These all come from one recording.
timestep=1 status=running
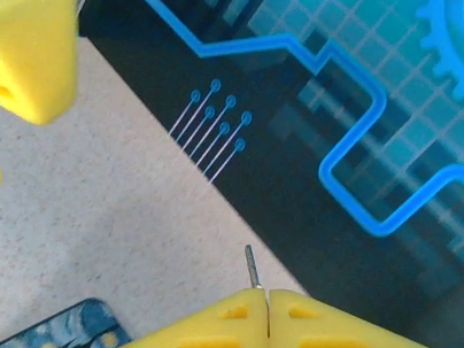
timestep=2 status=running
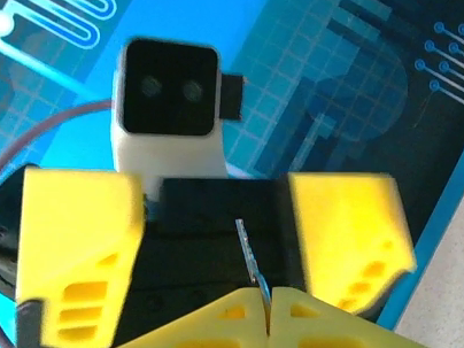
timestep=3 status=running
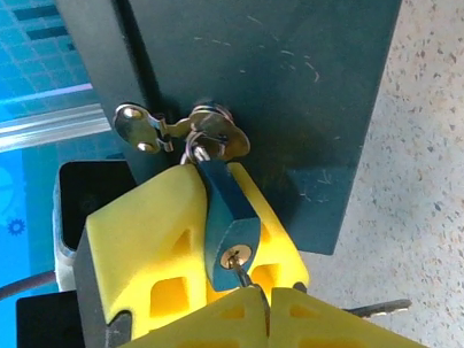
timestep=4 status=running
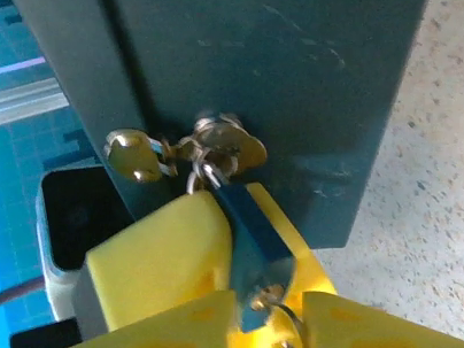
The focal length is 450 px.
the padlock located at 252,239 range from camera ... 9.4cm
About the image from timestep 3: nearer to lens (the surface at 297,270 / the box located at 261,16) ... the box located at 261,16
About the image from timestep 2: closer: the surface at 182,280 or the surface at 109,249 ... the surface at 109,249
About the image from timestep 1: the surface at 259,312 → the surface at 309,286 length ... 61.2cm
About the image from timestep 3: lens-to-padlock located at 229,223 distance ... 10.4cm
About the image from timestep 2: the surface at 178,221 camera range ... 18.3cm
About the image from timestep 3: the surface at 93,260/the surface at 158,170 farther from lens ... the surface at 158,170
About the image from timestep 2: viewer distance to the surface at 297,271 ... 17.8cm
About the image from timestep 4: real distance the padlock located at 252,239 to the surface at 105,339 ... 3.4cm
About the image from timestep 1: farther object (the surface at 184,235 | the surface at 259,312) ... the surface at 184,235
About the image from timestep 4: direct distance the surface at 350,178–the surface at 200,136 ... 5.1cm
